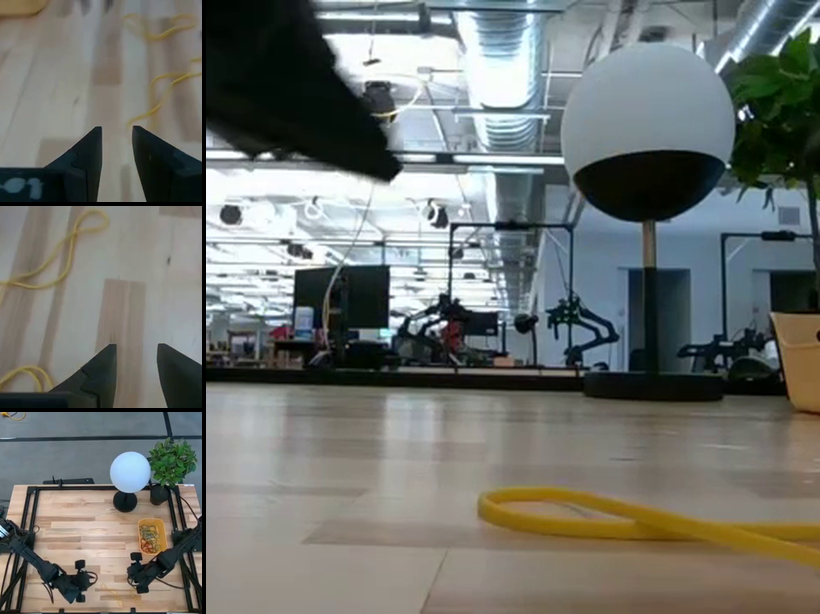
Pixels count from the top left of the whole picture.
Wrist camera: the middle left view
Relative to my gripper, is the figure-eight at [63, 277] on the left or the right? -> Hmm, left.
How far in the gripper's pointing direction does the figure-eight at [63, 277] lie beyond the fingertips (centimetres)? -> Looks like 9.2 centimetres.
